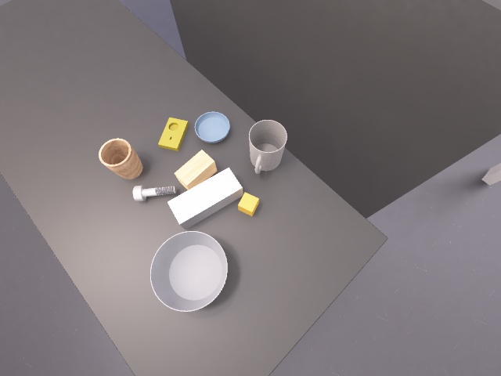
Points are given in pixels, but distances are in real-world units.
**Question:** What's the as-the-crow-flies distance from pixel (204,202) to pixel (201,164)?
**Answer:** Roughly 94 millimetres

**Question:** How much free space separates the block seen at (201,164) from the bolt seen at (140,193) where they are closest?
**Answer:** Roughly 16 millimetres

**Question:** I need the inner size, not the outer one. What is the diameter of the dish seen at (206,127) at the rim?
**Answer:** Roughly 89 millimetres

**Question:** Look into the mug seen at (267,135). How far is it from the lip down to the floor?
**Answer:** Roughly 100 millimetres

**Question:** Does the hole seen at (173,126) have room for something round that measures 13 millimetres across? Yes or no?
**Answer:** Yes

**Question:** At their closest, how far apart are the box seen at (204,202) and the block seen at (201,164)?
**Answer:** Roughly 11 millimetres

